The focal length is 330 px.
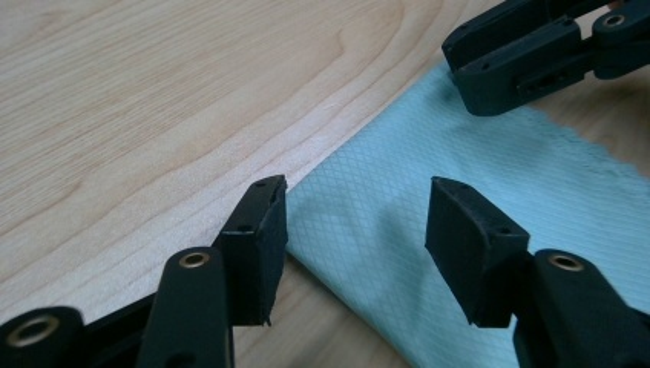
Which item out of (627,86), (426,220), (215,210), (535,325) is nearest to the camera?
(535,325)

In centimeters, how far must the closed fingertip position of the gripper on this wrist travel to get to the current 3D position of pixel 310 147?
3.5

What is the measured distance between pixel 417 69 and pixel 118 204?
143 millimetres

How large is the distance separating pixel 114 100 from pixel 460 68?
14.9 cm

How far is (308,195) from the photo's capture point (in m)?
0.10

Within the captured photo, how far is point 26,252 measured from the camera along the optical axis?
105 millimetres

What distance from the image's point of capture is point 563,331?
0.167 ft

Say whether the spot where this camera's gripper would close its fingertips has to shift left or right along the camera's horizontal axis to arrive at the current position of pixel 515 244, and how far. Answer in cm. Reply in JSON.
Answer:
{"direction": "right", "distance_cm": 2.8}

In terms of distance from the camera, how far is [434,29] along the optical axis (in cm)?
18.2

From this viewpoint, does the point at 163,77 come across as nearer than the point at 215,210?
No

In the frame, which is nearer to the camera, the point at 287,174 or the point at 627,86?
the point at 287,174

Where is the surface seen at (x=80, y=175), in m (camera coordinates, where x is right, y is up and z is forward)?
(-0.089, 0.003, 0.120)

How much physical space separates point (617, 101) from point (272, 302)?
7.75 inches

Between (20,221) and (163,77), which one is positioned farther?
(163,77)

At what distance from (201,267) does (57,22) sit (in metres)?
0.17

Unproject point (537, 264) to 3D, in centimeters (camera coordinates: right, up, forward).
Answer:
(4.1, -1.5, 6.3)

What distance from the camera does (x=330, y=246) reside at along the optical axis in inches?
3.78

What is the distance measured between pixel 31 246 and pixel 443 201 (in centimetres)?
12.7

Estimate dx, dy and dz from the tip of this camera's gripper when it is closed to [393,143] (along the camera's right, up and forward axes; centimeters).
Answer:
(1.5, 2.2, 0.8)

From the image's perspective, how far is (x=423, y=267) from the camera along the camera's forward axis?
9.6 cm

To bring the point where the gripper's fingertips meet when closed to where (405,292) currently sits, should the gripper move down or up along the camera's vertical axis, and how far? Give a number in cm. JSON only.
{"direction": "down", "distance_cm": 2.3}

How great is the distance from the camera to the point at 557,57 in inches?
4.66

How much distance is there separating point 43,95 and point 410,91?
15.4 cm

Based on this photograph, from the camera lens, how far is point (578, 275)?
6.1cm

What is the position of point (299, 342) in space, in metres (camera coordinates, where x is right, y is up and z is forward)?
(-0.008, -0.048, 0.100)

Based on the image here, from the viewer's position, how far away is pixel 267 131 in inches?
5.40

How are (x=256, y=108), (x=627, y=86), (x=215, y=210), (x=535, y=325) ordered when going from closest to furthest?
(x=535, y=325), (x=215, y=210), (x=256, y=108), (x=627, y=86)
